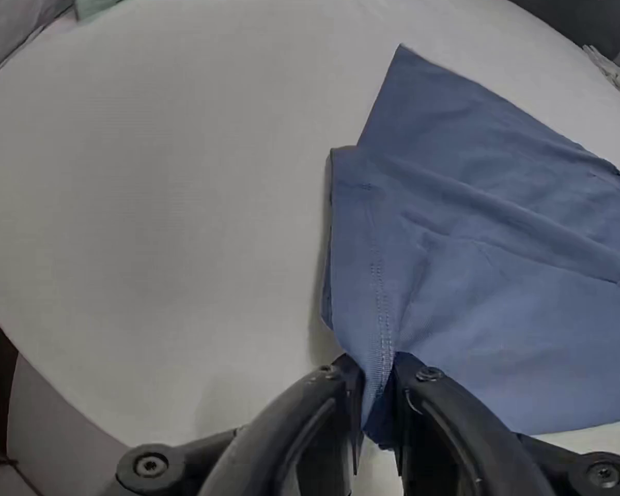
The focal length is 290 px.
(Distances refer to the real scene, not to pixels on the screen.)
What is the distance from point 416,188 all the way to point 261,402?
0.156 metres

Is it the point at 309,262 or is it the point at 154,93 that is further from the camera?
the point at 154,93

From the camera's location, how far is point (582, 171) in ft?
0.705

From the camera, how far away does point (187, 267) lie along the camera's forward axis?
15.5 cm

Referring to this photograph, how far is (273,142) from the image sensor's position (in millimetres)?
193

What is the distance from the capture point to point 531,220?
0.171 m

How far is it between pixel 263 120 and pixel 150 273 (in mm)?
127

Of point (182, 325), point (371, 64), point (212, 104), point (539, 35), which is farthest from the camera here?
point (539, 35)

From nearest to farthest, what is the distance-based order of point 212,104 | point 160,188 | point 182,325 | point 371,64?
1. point 182,325
2. point 160,188
3. point 212,104
4. point 371,64

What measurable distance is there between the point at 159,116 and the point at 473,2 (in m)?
0.789

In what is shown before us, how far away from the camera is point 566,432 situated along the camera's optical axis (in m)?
0.121

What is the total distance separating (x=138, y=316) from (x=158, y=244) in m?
0.041

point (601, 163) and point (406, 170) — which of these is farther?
point (601, 163)

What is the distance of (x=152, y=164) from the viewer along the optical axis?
0.178 metres

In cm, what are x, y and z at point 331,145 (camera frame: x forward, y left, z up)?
(19.7, -1.3, 7.1)

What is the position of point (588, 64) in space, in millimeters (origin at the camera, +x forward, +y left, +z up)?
(531, -891, 634)

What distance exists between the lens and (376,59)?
0.254 metres

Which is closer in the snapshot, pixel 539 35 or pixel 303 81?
pixel 303 81

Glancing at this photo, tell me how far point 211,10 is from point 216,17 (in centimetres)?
2.9

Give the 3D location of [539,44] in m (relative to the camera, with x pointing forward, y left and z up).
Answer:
(0.443, -0.530, 0.510)

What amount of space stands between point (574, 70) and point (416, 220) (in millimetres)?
758

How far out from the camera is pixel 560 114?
0.275m

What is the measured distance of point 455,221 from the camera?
0.174m
